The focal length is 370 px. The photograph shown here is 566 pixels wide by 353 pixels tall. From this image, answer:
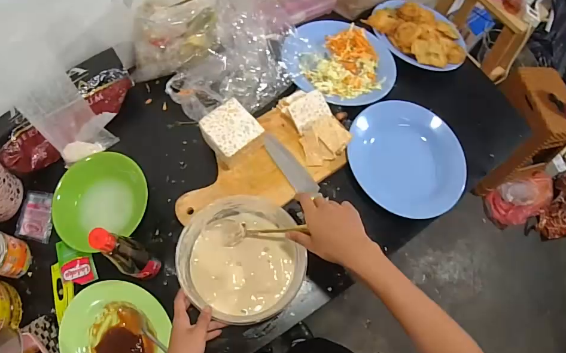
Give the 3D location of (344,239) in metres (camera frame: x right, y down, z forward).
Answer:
(0.075, 0.074, 0.435)

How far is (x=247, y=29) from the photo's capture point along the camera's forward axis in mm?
617

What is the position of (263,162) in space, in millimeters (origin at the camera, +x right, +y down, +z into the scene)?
(-32, -23, 616)

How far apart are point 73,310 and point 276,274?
330 mm

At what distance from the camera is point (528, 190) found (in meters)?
1.410

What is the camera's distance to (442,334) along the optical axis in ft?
1.125

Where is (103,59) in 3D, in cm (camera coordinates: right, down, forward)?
(-33.1, -23.7, 61.9)

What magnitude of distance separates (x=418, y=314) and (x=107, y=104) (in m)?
0.597

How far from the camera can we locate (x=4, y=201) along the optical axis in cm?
53.2

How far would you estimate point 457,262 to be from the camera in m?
1.381

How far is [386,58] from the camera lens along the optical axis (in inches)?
28.04

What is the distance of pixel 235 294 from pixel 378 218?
269 mm

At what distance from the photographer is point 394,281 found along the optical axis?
0.387m

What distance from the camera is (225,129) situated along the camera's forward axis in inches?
22.03

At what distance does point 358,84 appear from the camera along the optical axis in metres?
0.682
